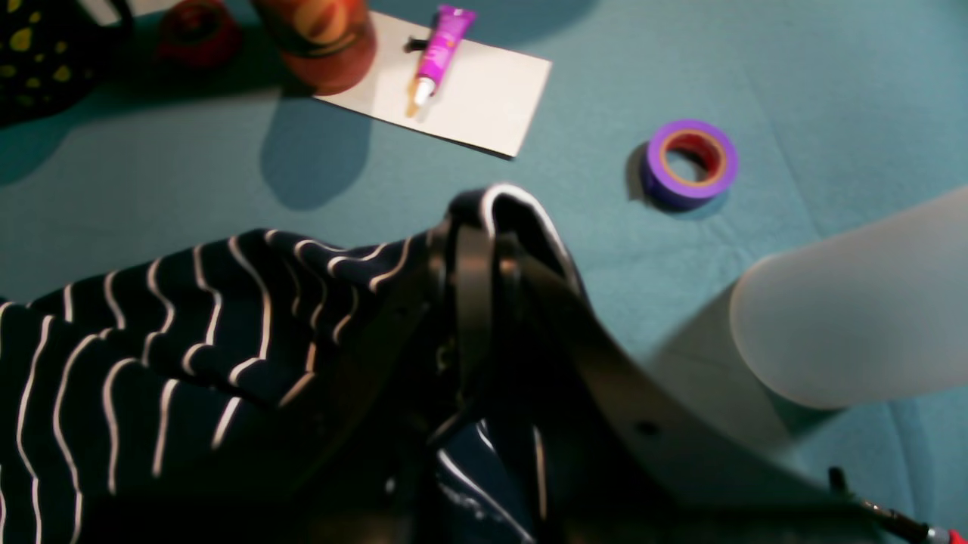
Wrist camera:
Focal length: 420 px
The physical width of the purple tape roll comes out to 4.9 centimetres.
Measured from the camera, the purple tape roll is 23.7 centimetres away.
